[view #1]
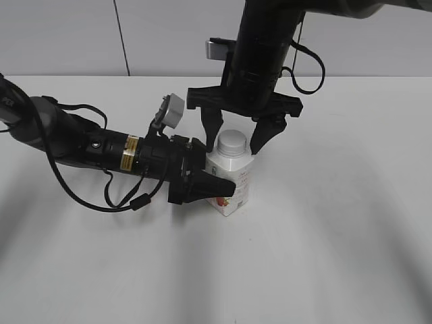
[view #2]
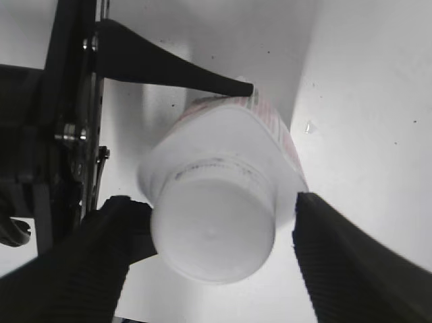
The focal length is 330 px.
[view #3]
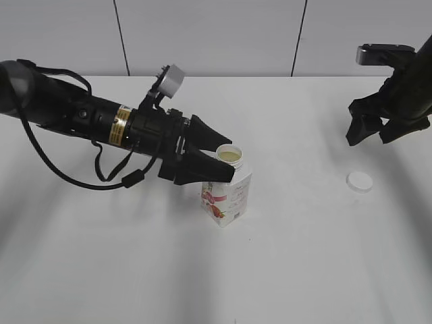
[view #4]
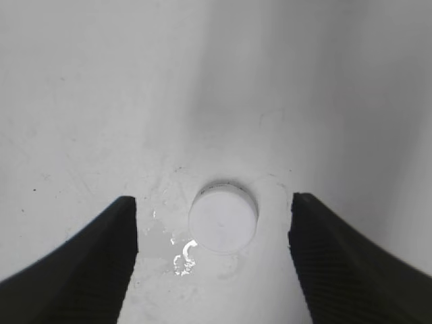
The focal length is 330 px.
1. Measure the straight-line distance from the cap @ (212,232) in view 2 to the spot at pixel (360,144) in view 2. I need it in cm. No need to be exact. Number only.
14
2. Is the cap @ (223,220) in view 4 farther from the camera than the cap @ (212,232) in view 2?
yes
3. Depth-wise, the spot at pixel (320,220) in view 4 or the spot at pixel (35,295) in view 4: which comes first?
spot at pixel (35,295) in view 4
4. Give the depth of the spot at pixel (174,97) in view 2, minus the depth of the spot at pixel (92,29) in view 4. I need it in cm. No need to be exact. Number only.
4
